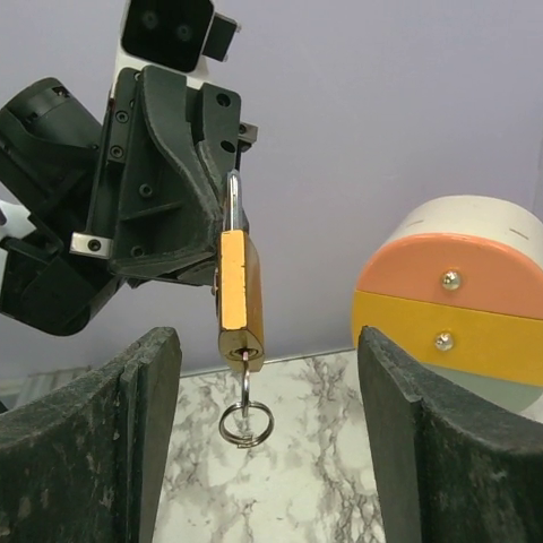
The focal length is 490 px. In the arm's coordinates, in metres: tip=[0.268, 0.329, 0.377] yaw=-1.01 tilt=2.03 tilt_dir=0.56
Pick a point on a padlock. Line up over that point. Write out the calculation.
Padlock: at (239, 294)
Spot straight below the gripper: (267, 336)
Gap right in the image ≈ -0.006 m
Gap up in the image ≈ -0.012 m (measured in the arm's xy plane; from this camera angle, the point appears above the landing spot)
Image right, in the arm's axes = (cos(yaw), sin(yaw)) = (cos(-1.01), sin(-1.01)) = (0.532, -0.847)
Image up, in the arm's axes = (-sin(yaw), cos(yaw)) = (0.847, 0.532)
Move = gap right · image right + gap up · image up = -0.006 · (0.532, -0.847) + (-0.012) · (0.847, 0.532) = (-0.013, -0.001) m
Target = tip + move = (0.268, 0.329) + (-0.013, -0.001) = (0.255, 0.328) m
Distance to move = √((-0.013)² + (-0.001)²) = 0.013 m
Lined up to begin with (within 0.02 m)? 0.013 < 0.02, so yes
